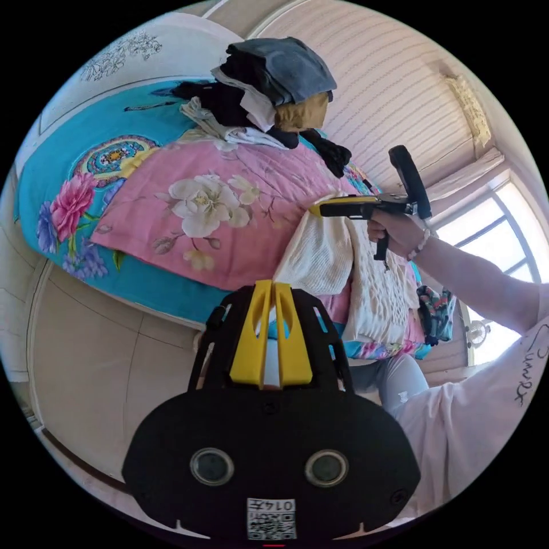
How much extra distance from the camera does point (168, 198) have compared with point (311, 385)?
Options: 240 mm | 168 mm | 342 mm | 489 mm
168 mm

How far is point (286, 234) from where the picture was taken?
Options: 362 mm | 192 mm | 54 mm | 102 mm
362 mm

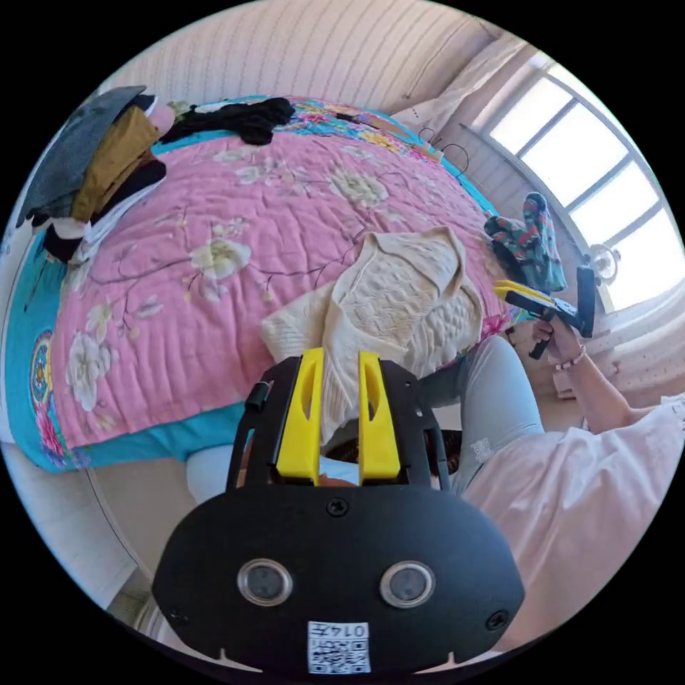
How much extra distance from the camera does point (409, 260) have compared with point (349, 268)?
Options: 64 mm | 255 mm | 128 mm
64 mm

How far is point (299, 230) from where the picture was taken?
Options: 122 mm | 178 mm | 380 mm | 260 mm
380 mm

